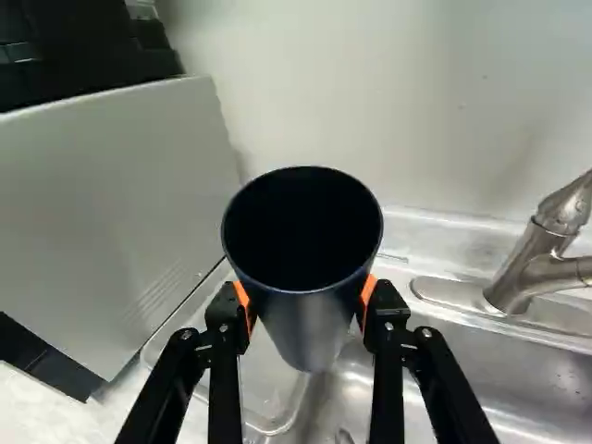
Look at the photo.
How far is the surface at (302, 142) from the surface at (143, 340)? Around 41cm.
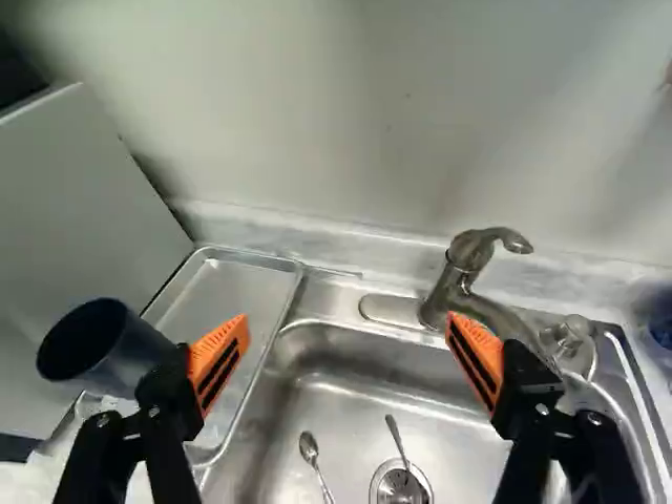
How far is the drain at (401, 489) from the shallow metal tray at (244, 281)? Around 48cm.
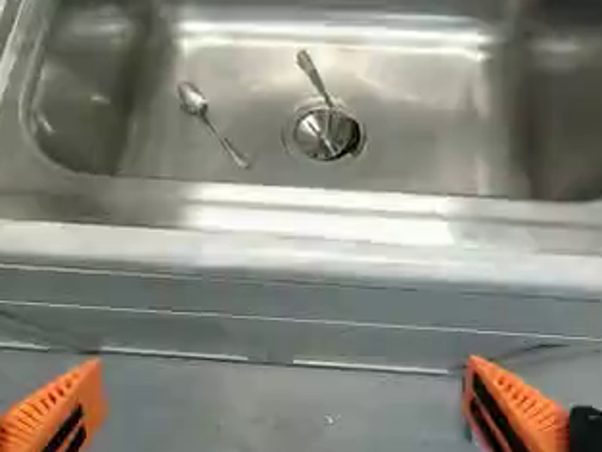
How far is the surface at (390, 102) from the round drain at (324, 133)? Around 10cm.
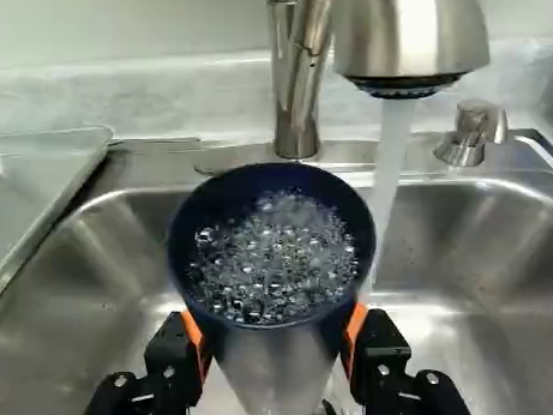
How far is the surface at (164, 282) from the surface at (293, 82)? Around 34cm.
